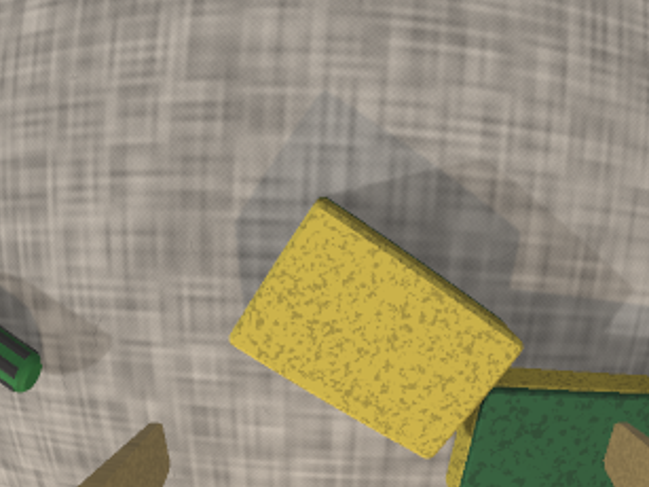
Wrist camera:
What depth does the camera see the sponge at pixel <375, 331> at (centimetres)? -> 17.3 centimetres.
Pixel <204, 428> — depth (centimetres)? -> 21.8 centimetres.
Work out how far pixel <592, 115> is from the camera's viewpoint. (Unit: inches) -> 7.3 inches.
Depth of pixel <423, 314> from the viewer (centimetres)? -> 17.2 centimetres.
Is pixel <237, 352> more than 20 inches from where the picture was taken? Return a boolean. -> False
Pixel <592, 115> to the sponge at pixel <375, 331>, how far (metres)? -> 0.135 metres.
